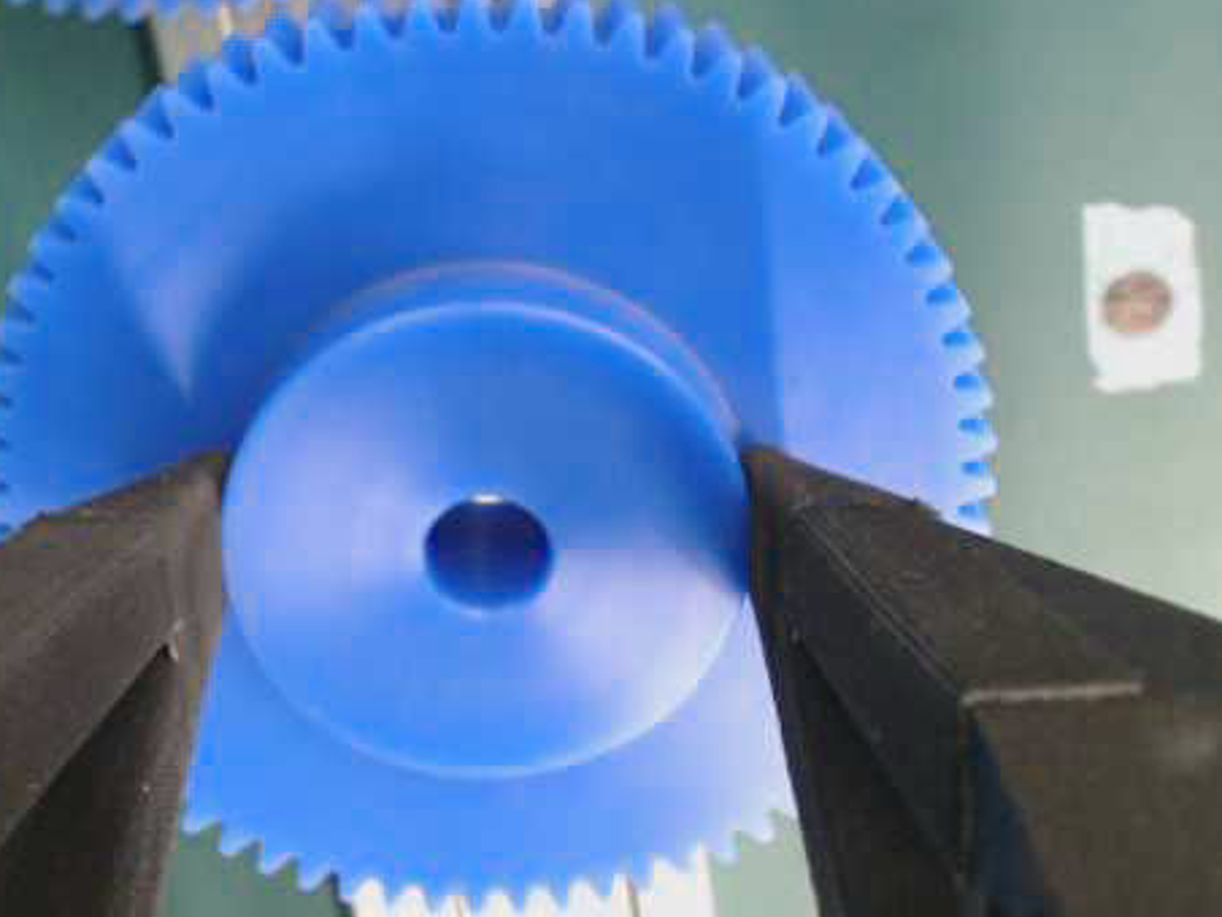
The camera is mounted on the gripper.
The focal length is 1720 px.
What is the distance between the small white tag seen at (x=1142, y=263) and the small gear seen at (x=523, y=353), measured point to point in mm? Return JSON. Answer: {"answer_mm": 178}
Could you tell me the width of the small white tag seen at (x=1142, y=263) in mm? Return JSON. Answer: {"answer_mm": 18}
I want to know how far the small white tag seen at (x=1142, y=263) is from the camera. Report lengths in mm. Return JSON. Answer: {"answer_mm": 284}
